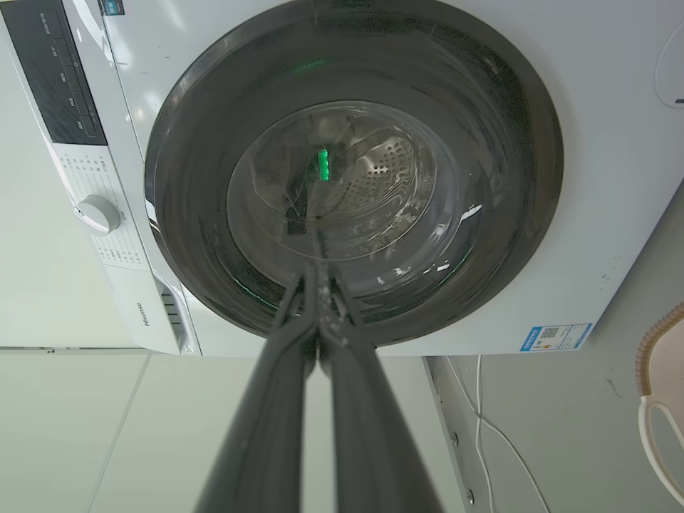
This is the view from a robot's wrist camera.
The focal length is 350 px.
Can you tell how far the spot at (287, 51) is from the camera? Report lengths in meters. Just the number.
0.32
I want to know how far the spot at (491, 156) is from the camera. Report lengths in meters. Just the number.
0.41
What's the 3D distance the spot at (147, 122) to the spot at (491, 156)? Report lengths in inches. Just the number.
16
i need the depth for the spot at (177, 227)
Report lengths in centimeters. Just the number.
42
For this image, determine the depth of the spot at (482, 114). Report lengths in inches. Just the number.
15
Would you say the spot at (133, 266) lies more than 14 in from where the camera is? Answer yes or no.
yes
